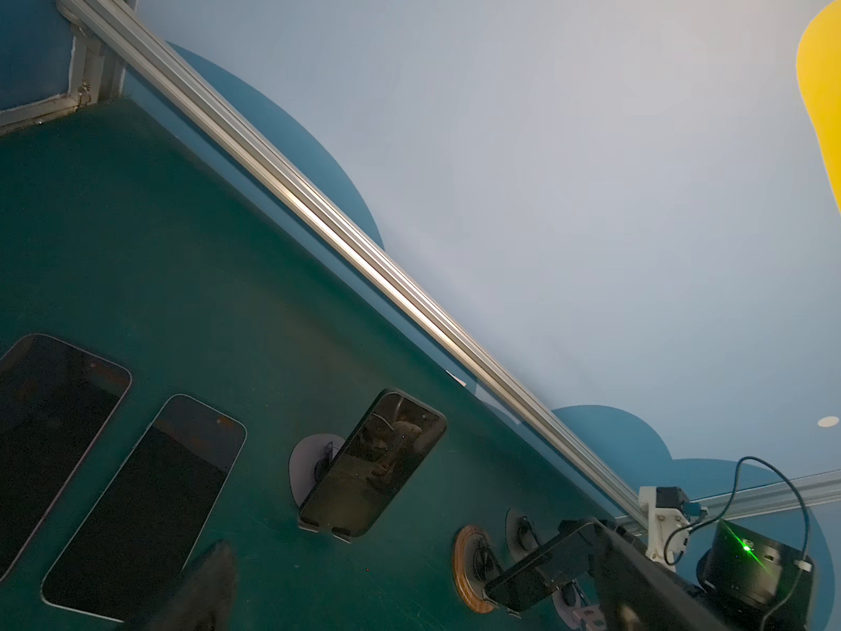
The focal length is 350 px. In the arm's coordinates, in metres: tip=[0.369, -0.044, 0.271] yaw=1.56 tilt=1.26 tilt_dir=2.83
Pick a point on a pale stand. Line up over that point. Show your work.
Pale stand: pixel (310, 463)
Spot straight below the gripper: (151, 618)
Offset right in the image ≈ 0.095 m
Offset up in the image ≈ 0.124 m
Image right, in the arm's axes = (cos(yaw), sin(yaw)) = (cos(1.56), sin(1.56)) = (0.011, 1.000)
Image up, in the arm's axes = (-sin(yaw), cos(yaw)) = (-1.000, 0.011)
Move = offset right × image right + offset up × image up = 0.095 × (0.011, 1.000) + 0.124 × (-1.000, 0.011) = (-0.123, 0.096) m
New position = tip + move = (0.369, -0.044) + (-0.123, 0.096) = (0.246, 0.052) m
Length of the move = √((-0.123)² + 0.096²) = 0.156 m
Lined up already (within 0.02 m)? 0.156 ≥ 0.02, so no
